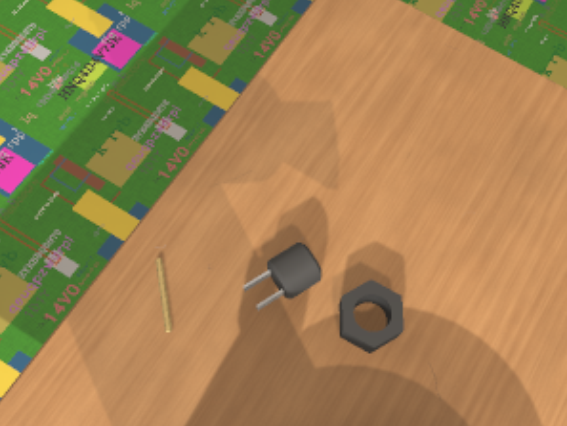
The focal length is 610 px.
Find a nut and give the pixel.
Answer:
[378, 298]

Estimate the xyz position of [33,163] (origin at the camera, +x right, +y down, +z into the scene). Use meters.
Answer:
(-0.491, -0.093, 1.268)

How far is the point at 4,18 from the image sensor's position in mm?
1407

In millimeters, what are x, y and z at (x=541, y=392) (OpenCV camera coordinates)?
(139, 97, 314)

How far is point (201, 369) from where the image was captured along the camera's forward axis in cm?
32.0

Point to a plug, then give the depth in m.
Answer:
(291, 274), 0.316 m

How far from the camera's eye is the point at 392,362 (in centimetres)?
32.1

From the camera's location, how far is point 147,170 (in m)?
1.262

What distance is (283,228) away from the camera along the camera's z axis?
353 millimetres

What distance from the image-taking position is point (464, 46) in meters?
0.404

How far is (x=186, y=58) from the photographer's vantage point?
1.370 meters

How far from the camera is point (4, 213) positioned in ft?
4.019
